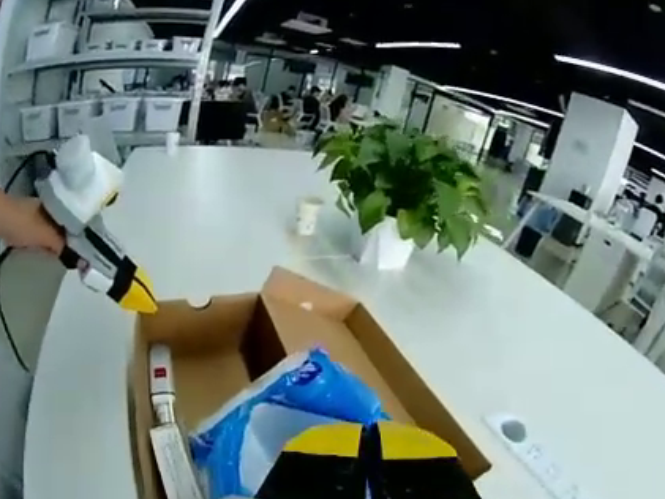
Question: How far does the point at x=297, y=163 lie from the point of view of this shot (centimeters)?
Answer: Roughly 152.3 cm.

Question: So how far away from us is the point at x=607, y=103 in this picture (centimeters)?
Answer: Somewhere near 353.9 cm.

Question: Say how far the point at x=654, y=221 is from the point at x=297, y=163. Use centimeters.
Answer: About 522.0 cm, straight-line.

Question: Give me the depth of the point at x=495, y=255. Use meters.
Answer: It's 0.960 m away.

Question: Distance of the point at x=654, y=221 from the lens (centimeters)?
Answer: It's 325.4 cm away.

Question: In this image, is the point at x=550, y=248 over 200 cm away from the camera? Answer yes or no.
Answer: yes

